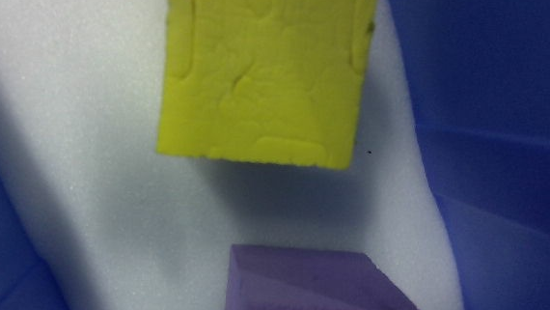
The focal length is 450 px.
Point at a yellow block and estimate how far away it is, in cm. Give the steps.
Location: (270, 32)
Endpoints: (167, 49), (366, 62)
Size in the image = √((366 - 167)² + (62 - 49)²) = 199 px
Actual size ≈ 5.5 cm
Depth = focal length × actual size / size in the image = 450 × 5.5 / 199 = 12.4 cm
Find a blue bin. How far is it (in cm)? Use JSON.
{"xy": [471, 15], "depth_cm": 14.0}
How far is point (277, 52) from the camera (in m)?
0.124
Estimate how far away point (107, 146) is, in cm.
18.5
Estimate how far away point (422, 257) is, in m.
0.207
